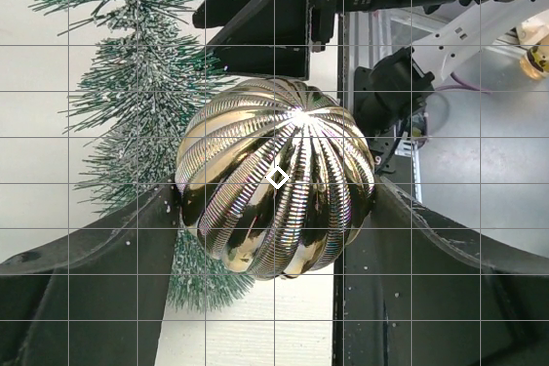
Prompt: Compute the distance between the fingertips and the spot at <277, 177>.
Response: roughly 2.6 cm

